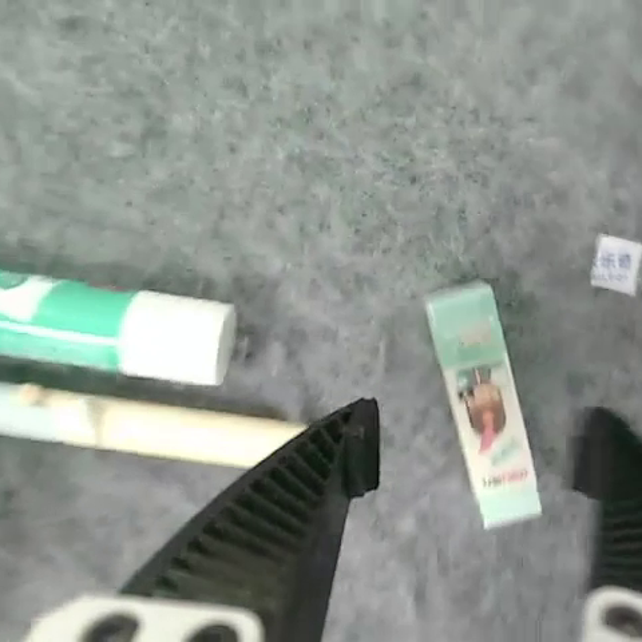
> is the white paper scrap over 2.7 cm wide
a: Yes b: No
b: No
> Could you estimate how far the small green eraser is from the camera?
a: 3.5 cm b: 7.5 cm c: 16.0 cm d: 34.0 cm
c: 16.0 cm
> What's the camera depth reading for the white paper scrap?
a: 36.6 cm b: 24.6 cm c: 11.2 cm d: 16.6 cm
d: 16.6 cm
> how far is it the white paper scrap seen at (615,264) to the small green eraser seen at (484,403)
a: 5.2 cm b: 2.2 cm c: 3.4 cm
a: 5.2 cm
